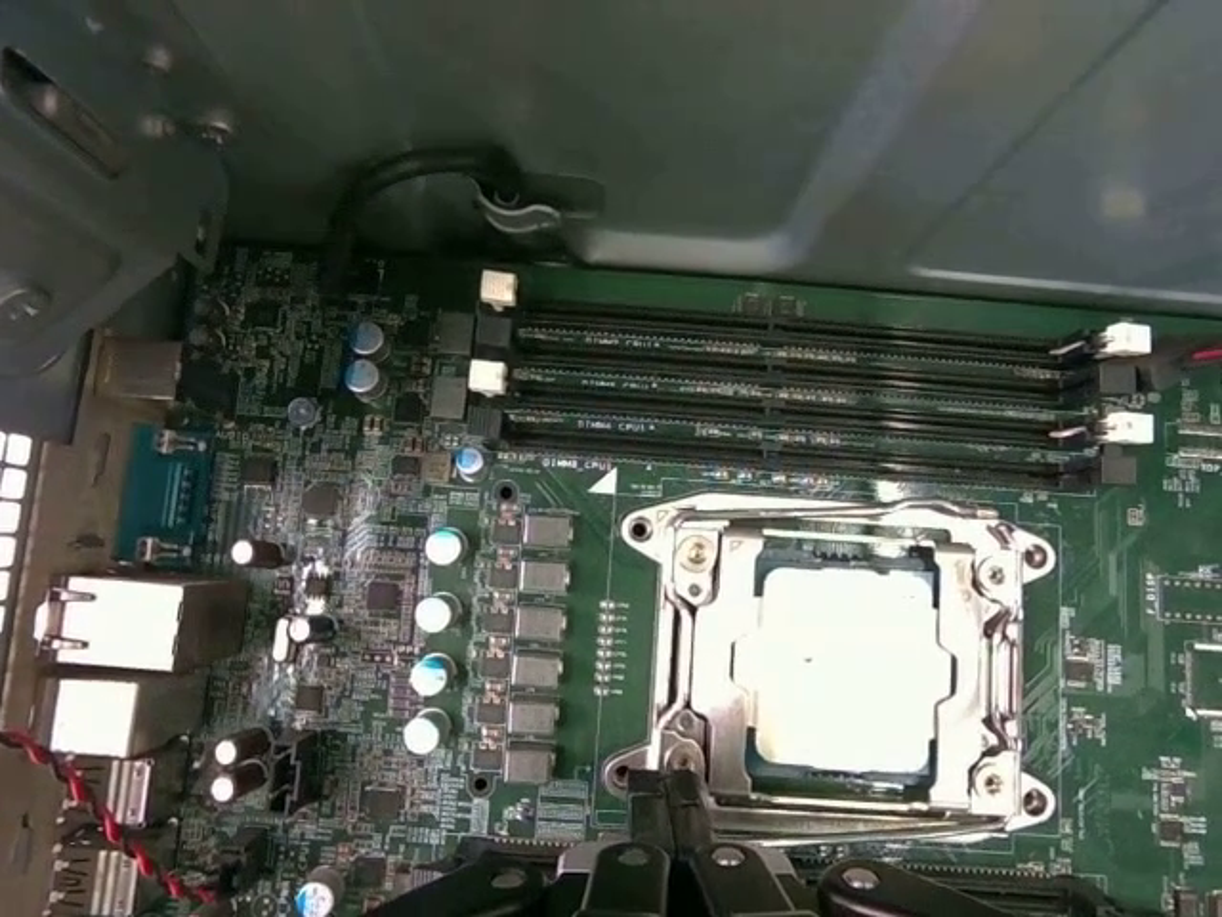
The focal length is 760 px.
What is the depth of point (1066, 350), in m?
0.179
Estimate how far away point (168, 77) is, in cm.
11.8
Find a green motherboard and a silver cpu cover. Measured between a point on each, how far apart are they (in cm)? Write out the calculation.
Green motherboard: at (346, 478), depth ≈ 17.7 cm
Silver cpu cover: at (837, 648), depth ≈ 16.7 cm
Gap in the image plane ≈ 11.8 cm
Depth gap = 17.7 - 16.7 = 1.0 cm
Straight-line distance = √(gap in the image plane² + depth gap²) = √(11.8² + 1.0²) = 11.8 cm
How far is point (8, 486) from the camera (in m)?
0.135
